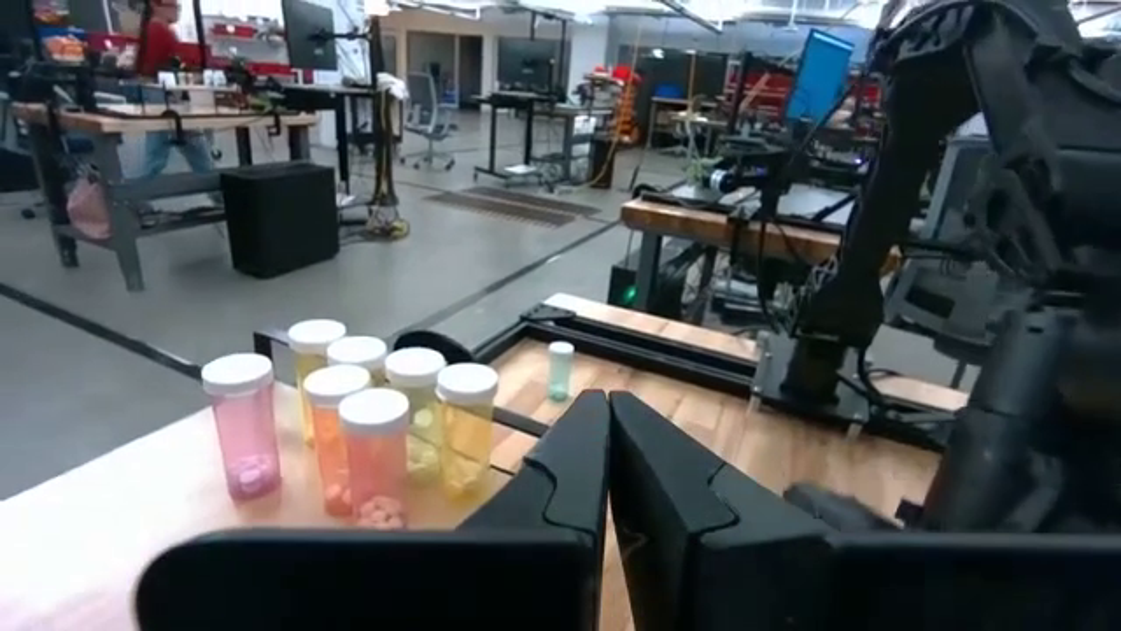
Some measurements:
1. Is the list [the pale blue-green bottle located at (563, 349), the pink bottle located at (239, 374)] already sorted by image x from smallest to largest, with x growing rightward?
no
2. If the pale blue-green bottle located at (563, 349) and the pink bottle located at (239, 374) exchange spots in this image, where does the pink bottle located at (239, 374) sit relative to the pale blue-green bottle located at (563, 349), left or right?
right
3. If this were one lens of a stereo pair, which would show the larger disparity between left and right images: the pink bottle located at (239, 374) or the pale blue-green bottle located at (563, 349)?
the pink bottle
